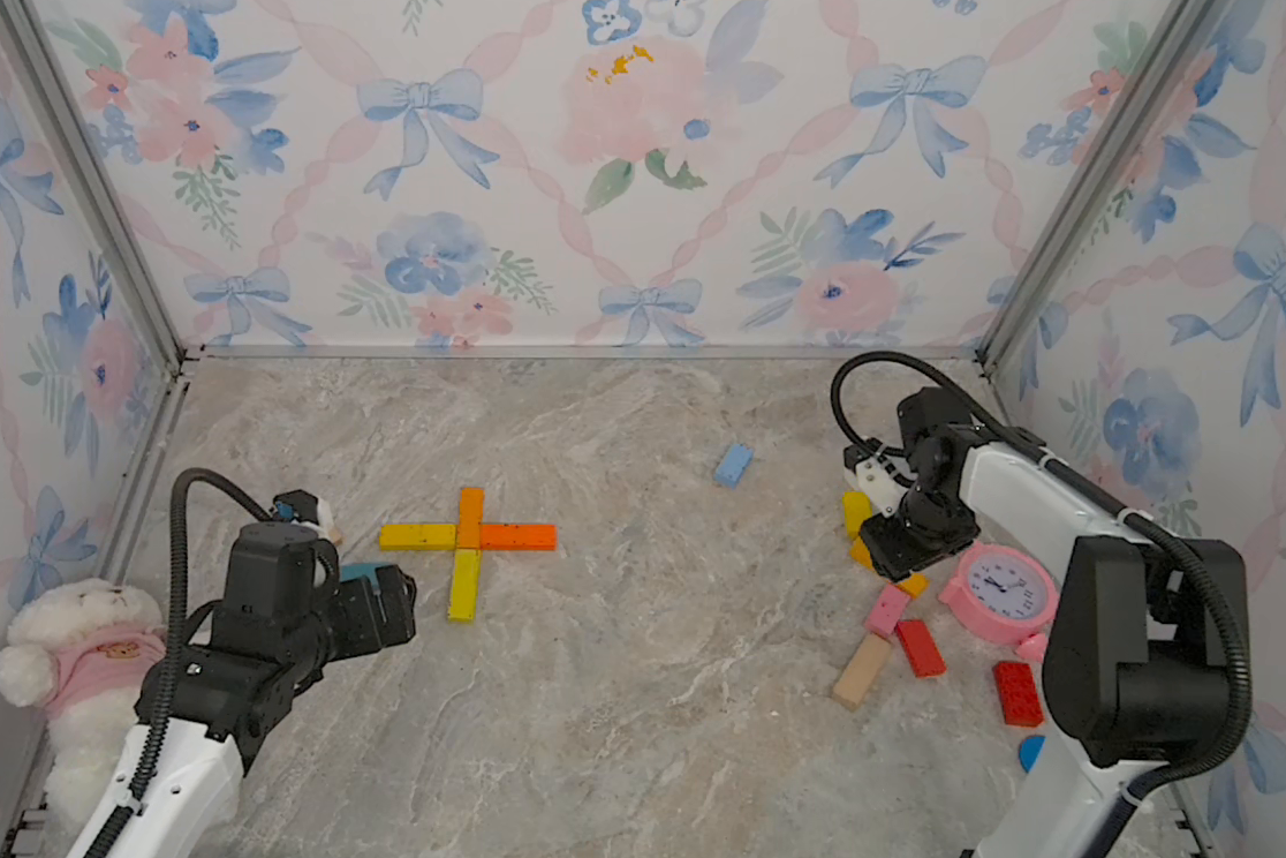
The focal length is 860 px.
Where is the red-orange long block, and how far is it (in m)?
(493, 535), 1.022 m
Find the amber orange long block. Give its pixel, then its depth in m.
(474, 514), 1.048 m
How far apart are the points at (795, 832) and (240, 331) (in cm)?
95.5
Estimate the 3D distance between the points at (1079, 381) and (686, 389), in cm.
48.9
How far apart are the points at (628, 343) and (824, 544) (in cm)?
40.6
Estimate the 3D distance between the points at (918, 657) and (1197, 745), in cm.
41.7
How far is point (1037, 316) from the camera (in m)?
1.165
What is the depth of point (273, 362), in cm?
121.8
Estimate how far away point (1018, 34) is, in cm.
91.3
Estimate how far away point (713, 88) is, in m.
0.963
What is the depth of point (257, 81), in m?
0.955
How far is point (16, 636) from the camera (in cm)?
85.9
